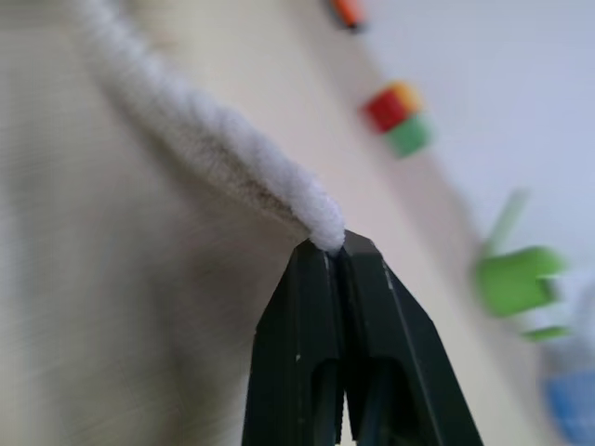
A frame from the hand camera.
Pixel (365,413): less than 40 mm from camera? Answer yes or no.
No.
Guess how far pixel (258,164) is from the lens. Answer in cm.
8.3 cm.
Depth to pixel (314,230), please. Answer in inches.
3.1 in.
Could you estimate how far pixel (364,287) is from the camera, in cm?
6.8 cm.
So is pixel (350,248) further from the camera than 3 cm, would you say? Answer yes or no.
Yes.
